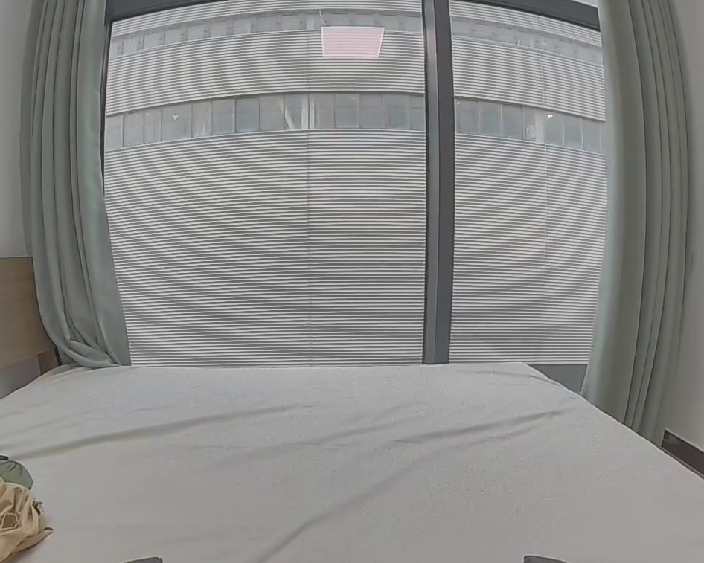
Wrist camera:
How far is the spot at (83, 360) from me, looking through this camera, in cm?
132.2 centimetres from the camera.
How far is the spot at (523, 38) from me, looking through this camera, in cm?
150.0 centimetres from the camera.
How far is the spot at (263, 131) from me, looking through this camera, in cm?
152.3 centimetres from the camera.
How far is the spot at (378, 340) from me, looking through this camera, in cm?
160.0 centimetres from the camera.
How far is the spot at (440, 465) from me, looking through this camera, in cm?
67.7 centimetres from the camera.
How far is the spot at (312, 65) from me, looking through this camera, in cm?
152.9 centimetres from the camera.
